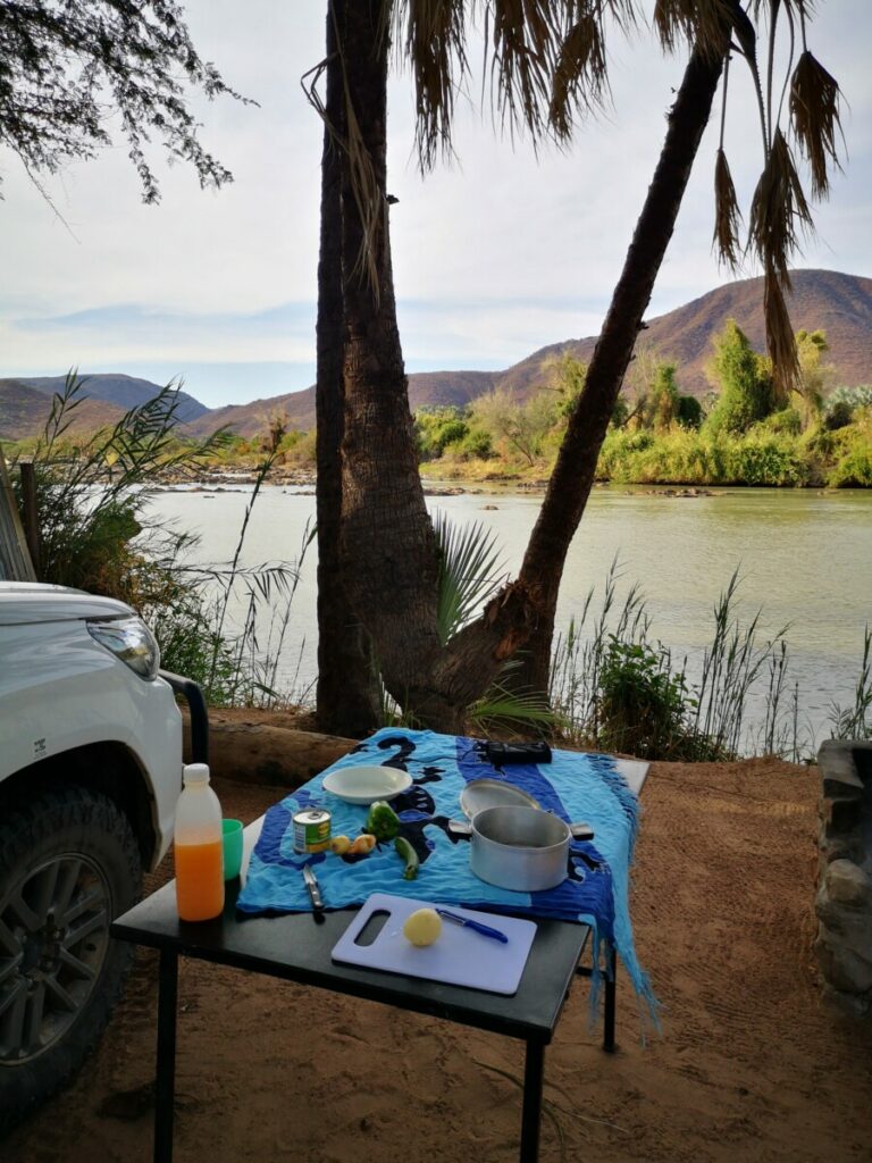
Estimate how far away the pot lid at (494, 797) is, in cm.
165.5
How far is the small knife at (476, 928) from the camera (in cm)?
118.9
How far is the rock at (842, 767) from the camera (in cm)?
245.4
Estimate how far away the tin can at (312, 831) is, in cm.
145.1
